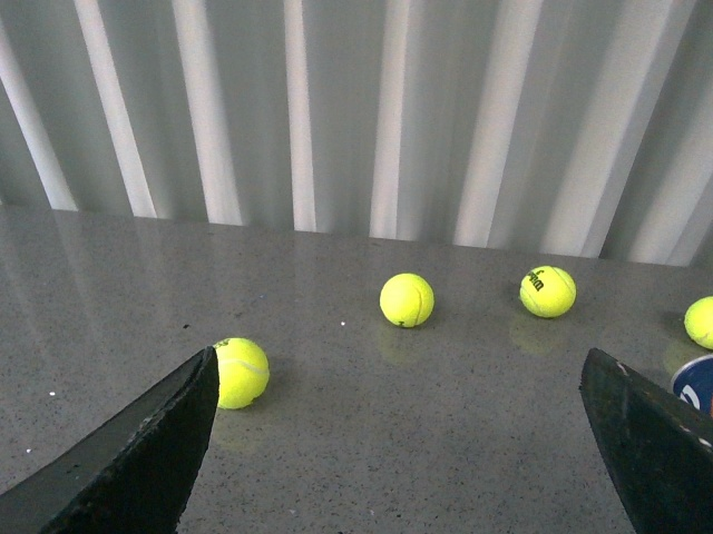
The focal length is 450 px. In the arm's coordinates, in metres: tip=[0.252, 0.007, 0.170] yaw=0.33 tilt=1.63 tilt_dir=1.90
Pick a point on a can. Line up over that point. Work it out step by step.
Can: at (693, 385)
Where the gripper would land: below the picture
Error right in the picture: about 0.291 m
Error up in the picture: about 0.217 m
Picture right, in the arm's axes = (cos(yaw), sin(yaw)) = (cos(0.33), sin(0.33)) = (0.946, 0.324)
Picture up, in the arm's axes = (-sin(yaw), cos(yaw)) = (-0.324, 0.946)
Move = error right * picture right + error up * picture up = 0.291 * (0.946, 0.324) + 0.217 * (-0.324, 0.946) = (0.205, 0.300) m
Target = tip + move = (0.252, 0.007) + (0.205, 0.300) = (0.457, 0.307) m
Distance to move = sqrt(0.205^2 + 0.300^2) = 0.363 m
Lined up before moving (within 0.02 m)? 0.363 >= 0.02, so no
